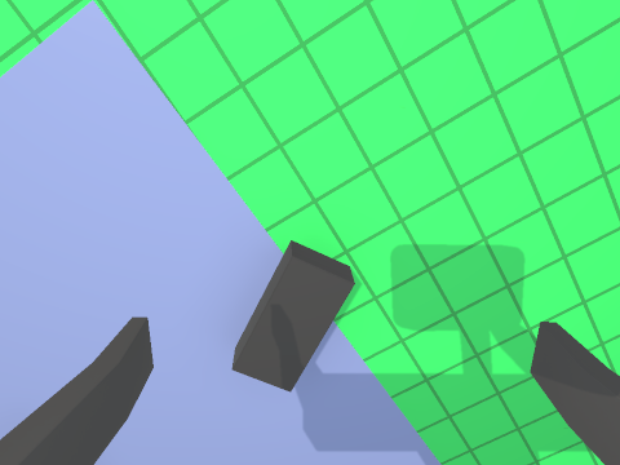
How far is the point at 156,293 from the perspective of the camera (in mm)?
283

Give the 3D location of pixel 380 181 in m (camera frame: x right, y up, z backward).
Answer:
(0.037, 0.026, -0.268)

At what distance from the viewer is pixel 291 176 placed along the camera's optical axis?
26.4 centimetres

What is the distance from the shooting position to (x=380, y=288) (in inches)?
11.41

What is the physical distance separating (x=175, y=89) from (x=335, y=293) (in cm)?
12.9

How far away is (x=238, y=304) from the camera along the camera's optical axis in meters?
0.288

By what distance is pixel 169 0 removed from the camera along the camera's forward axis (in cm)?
23.3

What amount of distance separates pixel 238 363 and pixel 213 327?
3.0 cm

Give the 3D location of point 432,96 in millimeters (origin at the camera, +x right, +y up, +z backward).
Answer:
(60, 67, -254)

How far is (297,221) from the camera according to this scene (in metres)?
0.273

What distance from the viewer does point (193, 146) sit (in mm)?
256

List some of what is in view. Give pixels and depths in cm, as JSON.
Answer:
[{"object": "box", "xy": [292, 317], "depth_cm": 26.6}]

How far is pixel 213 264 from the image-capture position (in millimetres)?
279

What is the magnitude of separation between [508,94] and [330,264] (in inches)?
4.81

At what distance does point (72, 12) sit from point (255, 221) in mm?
128
